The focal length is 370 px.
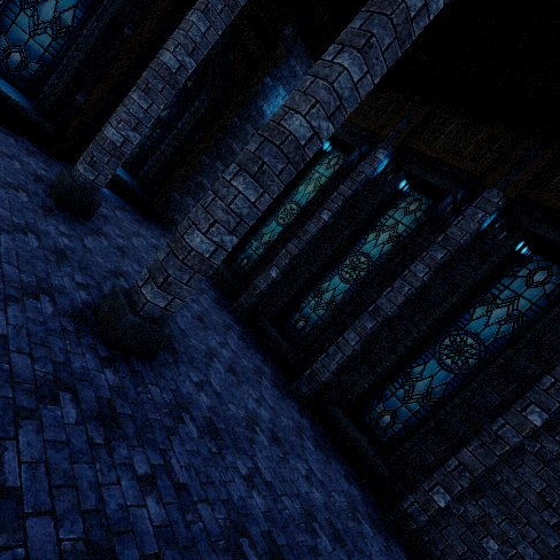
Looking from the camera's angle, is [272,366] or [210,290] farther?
[210,290]

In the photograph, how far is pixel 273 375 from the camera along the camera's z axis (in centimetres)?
805

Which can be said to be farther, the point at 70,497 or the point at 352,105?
the point at 352,105

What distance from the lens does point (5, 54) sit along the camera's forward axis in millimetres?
8375

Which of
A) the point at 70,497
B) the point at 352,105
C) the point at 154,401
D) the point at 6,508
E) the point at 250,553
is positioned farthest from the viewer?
the point at 352,105

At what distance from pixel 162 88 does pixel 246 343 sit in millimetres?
5375

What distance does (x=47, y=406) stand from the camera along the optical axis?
2818mm

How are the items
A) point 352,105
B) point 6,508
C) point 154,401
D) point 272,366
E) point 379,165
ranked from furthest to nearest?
1. point 379,165
2. point 272,366
3. point 352,105
4. point 154,401
5. point 6,508

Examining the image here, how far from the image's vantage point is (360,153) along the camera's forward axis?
10172 mm

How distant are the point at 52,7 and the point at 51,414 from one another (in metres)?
9.70

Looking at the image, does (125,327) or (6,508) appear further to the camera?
(125,327)

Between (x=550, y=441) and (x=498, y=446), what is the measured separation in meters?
0.68

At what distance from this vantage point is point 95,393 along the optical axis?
3.37 metres

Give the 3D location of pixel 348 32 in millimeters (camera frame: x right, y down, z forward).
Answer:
(702, -2589, 4160)

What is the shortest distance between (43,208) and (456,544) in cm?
858

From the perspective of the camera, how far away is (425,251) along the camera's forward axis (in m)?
7.78

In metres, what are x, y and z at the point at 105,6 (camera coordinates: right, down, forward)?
(-3.99, -6.15, 8.60)

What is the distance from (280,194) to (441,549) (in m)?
9.17

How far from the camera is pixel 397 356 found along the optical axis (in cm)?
738

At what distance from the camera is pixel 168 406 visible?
13.4 ft

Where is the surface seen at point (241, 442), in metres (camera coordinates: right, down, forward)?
(-0.51, 2.15, 4.65)

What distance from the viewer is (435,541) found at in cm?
569

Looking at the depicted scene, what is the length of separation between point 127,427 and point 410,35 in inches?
194
